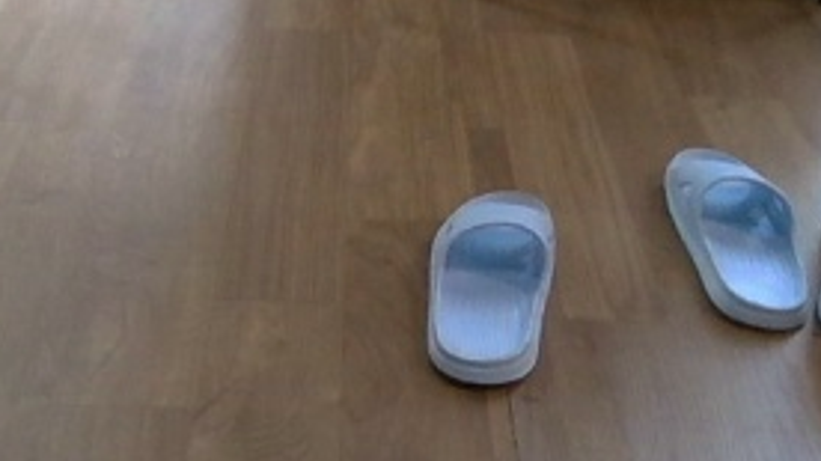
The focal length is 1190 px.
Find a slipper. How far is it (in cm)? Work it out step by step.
Pixel: (495, 251)
Opposite edges: (433, 284), (546, 291)
Size in pixels = sqrt((546 - 433)^2 + (291 - 284)^2) = 113 px
Physical size: about 8.9 cm
Depth = focal length * physical size / size in pixels = 1190 * 8.9 / 113 = 93.7 cm
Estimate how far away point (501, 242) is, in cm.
98.6
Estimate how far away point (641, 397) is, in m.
0.861
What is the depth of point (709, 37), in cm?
141.3
